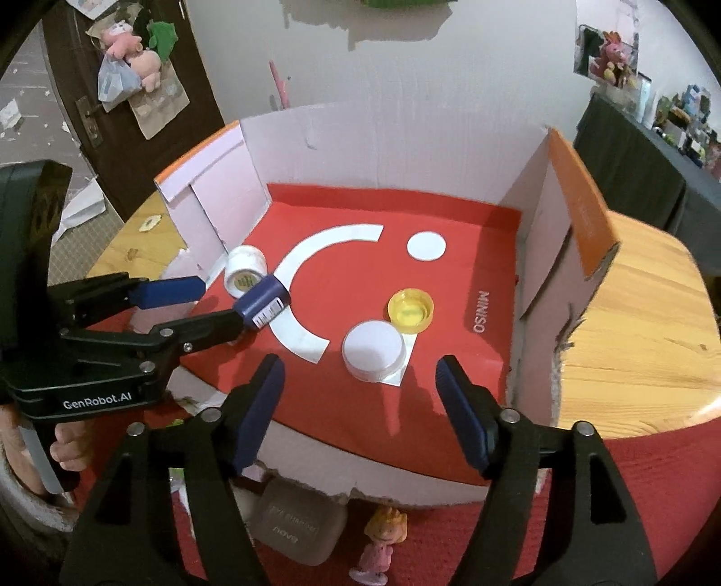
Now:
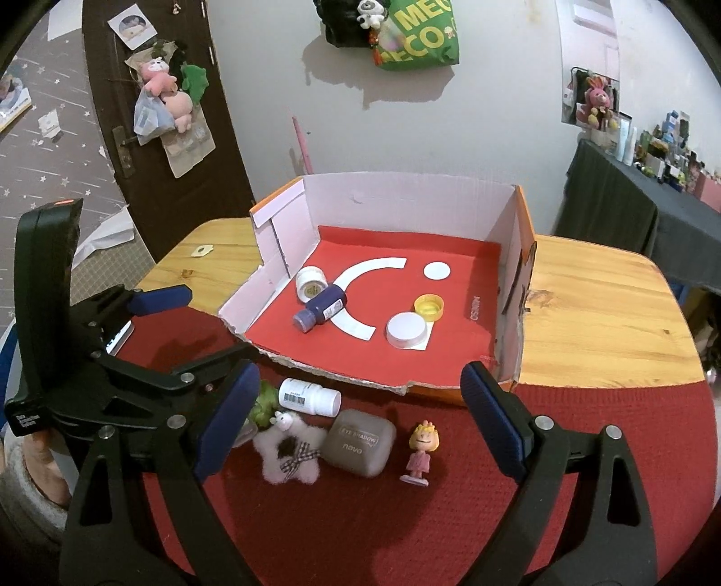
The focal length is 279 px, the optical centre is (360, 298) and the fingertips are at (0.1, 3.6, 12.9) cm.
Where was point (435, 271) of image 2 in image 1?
[424, 247]
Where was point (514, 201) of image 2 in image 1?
[547, 149]
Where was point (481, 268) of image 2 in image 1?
[491, 243]
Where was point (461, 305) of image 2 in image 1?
[460, 306]
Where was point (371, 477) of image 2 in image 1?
[312, 565]
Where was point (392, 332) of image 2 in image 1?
[353, 352]
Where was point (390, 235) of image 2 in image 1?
[363, 194]
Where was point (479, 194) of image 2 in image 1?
[494, 136]
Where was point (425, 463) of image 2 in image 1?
[385, 558]
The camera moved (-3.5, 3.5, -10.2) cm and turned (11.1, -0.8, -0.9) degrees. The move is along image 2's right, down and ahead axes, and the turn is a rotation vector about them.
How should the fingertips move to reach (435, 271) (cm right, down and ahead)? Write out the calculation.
Same point in image 1: (424, 247)
Lens distortion: small
With the camera's turn undone = (424, 247) rotated by (-11.1, 0.8, 0.9) degrees = (427, 303)
Disparity in y = 303 - 271 = 32 px
Pixels from centre = 303 - 298 = 5 px
Depth = (focal length * move down - pixels from centre * move ahead) / disparity = (279 * 3.5 - 5 * (-10.2)) / 32 = (976.5 - (-51)) / 32 = 1027.5 / 32 = 32.1 cm
Right of the camera ≈ 9.0 cm
Down from the camera ≈ -3.1 cm
Offset = (right, down, depth) - fingertips = (9.0, -3.1, 32.1) - (0.1, 3.6, 12.9) = (8.9, -6.7, 19.2) cm
Between the fingers? no
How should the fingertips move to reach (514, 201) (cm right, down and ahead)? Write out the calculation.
Same point in image 1: (547, 149)
Lens distortion: too large to triangulate
Depth by eye ≈ 26.0 cm
Right of the camera ≈ 17.0 cm
Down from the camera ≈ -10.7 cm
Offset = (right, down, depth) - fingertips = (17.0, -10.7, 26.0) - (0.1, 3.6, 12.9) = (16.9, -14.3, 13.1) cm
Between the fingers? no
